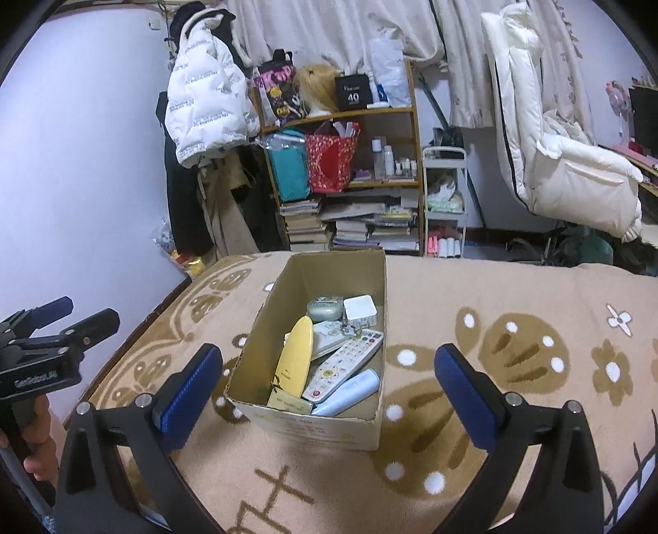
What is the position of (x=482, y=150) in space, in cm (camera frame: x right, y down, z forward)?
(79.4, -63.0, 102.6)

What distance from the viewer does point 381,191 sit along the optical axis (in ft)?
3.665

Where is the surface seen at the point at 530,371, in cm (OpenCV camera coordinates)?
(28.1, 13.8, 25.0)

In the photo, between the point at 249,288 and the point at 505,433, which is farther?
the point at 249,288

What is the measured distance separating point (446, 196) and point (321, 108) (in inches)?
27.01

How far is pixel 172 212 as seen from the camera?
1025 mm

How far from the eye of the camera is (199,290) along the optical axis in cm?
59.5

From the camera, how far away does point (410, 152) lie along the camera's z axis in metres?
1.138

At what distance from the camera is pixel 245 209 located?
1214 millimetres

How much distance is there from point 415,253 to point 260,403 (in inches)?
43.77

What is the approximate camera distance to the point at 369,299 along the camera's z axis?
0.401 meters

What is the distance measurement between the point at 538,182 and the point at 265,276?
0.798m

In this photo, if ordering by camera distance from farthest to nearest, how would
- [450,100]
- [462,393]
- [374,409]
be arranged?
1. [450,100]
2. [374,409]
3. [462,393]

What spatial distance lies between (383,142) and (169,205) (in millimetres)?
1064

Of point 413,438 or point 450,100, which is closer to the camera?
point 413,438

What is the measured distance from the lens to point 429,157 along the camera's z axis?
0.922 metres

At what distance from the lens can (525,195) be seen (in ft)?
1.984
